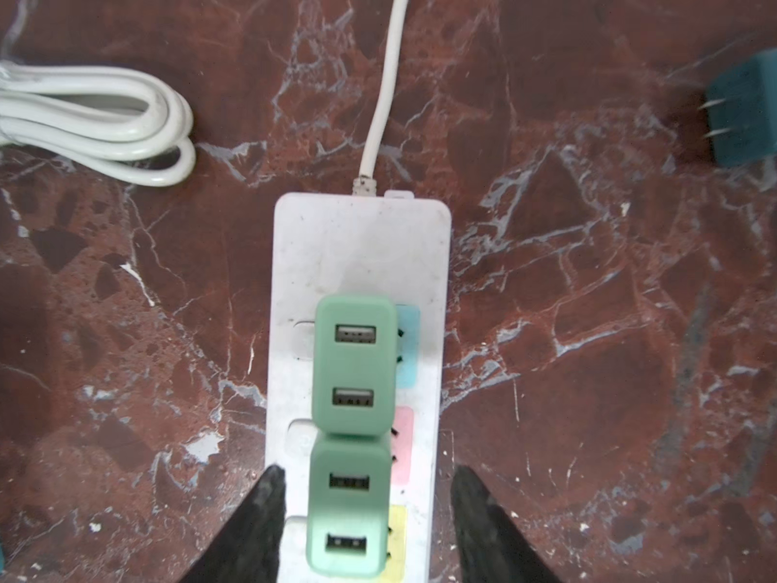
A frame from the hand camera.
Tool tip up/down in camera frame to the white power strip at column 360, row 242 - up
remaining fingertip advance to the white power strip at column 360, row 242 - 76 millimetres
